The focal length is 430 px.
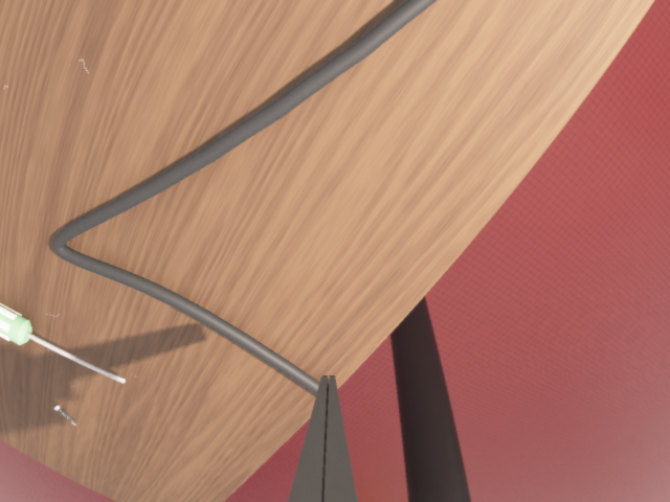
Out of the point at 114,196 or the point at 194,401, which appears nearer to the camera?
the point at 114,196

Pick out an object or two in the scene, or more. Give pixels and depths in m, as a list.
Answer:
- screwdriver [12,325]: 0.201 m
- bolt [64,413]: 0.255 m

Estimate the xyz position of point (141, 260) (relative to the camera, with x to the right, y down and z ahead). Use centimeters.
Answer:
(-9.2, 0.5, 19.2)

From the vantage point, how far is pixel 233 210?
17.8cm

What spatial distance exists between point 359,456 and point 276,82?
1.88m

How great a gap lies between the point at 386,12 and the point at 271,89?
0.05 m

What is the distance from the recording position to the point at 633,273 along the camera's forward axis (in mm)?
1260

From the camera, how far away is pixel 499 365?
1.47 m

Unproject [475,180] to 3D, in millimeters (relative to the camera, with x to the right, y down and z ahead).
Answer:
(57, -29, 169)

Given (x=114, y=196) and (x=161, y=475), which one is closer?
(x=114, y=196)

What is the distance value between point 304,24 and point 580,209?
1.26 metres

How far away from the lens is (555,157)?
1.08m

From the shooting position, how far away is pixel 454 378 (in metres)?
1.50

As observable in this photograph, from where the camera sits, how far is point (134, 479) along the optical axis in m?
0.30

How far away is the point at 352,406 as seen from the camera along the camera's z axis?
1.58m

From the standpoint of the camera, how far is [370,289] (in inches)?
7.73

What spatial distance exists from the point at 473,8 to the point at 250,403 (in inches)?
8.99
